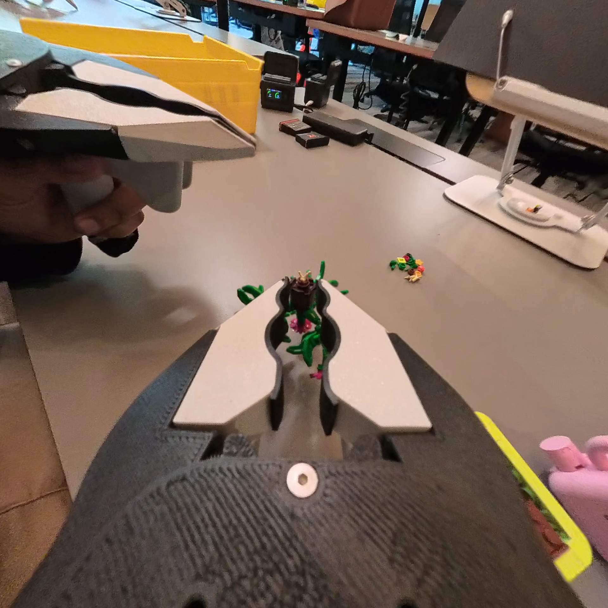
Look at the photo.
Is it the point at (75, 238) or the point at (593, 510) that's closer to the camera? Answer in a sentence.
The nearer one is the point at (593, 510).

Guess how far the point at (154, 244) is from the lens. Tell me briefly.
Roughly 255 millimetres.

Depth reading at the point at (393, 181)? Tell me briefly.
Estimated at 432 millimetres.

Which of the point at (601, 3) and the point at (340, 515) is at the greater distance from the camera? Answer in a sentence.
That's the point at (601, 3).

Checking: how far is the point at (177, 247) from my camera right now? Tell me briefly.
About 257 millimetres from the camera.

